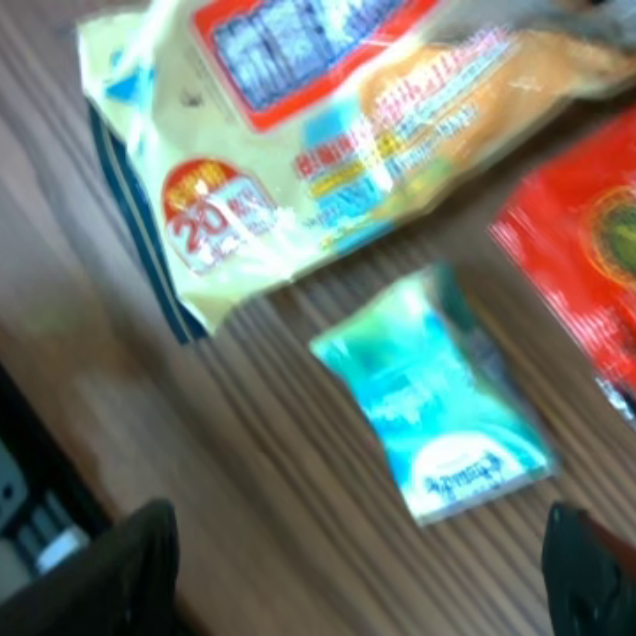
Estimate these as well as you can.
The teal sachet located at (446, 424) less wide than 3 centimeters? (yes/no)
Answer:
no
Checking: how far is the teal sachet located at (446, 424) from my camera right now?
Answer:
17.7 centimeters
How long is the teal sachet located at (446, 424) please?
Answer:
7.4 centimeters
